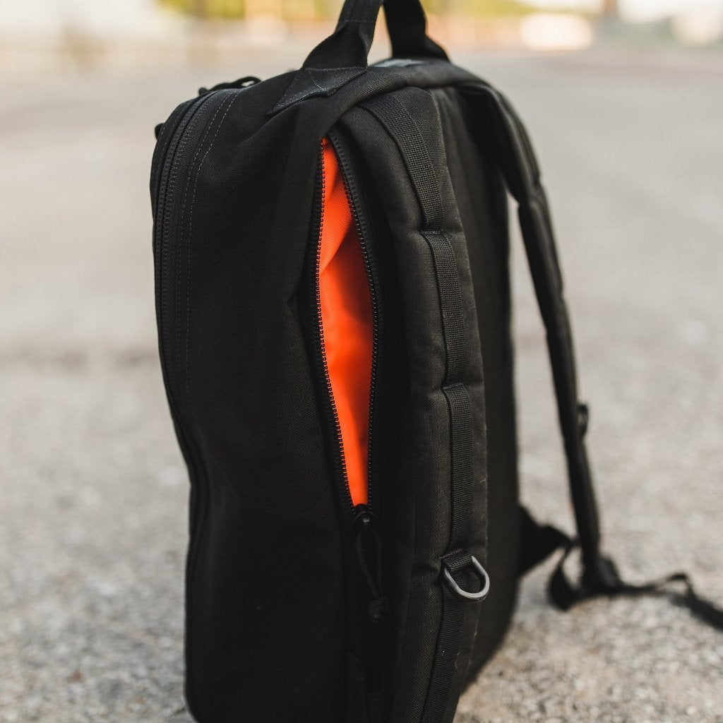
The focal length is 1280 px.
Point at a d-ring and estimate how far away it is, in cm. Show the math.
Position in the image: (479, 576)
Edge pixels: (444, 577), (488, 584)
Size in pixels = √((488 - 444)² + (584 - 577)²) = 45 px
Real size ≈ 3.1 cm
Depth = focal length × real size / size in pixels = 1280 × 3.1 / 45 = 88.2 cm
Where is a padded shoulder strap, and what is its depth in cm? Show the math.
Position in the image: (554, 323)
Edge pixels: (497, 92), (605, 587)
Size in pixels = √((605 - 497)² + (587 - 92)²) = 507 px
Real size ≈ 40.4 cm
Depth = focal length × real size / size in pixels = 1280 × 40.4 / 507 = 102.0 cm
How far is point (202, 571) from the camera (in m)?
0.970
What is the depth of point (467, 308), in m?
0.864
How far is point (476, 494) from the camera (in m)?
0.875
